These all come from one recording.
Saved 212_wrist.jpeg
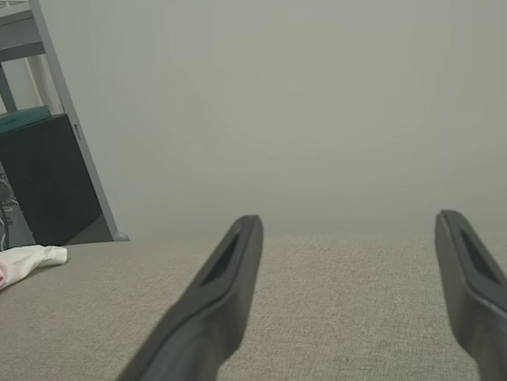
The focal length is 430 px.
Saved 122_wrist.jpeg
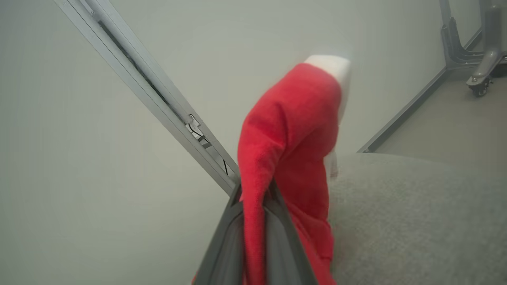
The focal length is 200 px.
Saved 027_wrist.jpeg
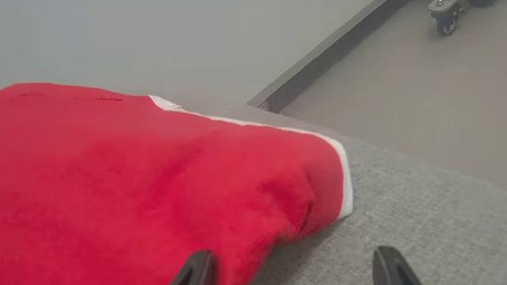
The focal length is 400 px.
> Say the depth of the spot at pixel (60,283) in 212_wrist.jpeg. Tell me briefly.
About 0.57 m.
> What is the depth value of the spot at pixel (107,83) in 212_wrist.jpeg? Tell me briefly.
About 0.94 m from the camera.
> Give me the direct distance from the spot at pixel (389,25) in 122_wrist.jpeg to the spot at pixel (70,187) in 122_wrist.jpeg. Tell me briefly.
roughly 0.89 m
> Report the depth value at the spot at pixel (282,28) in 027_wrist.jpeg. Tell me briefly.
It's roughly 0.72 m from the lens.
